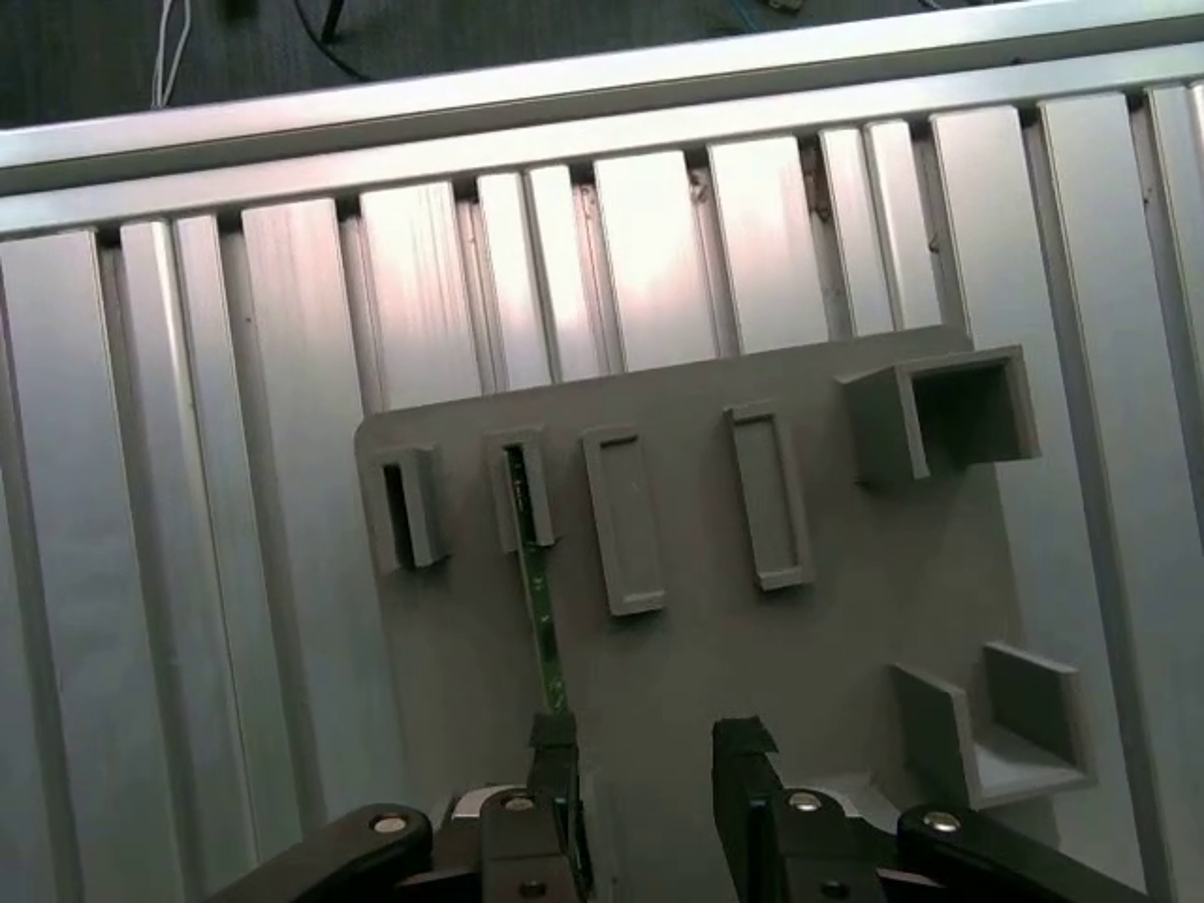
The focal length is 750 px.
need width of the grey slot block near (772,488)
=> 17 mm
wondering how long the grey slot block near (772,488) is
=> 57 mm
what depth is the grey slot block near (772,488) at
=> 234 mm
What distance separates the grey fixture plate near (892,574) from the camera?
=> 244 mm
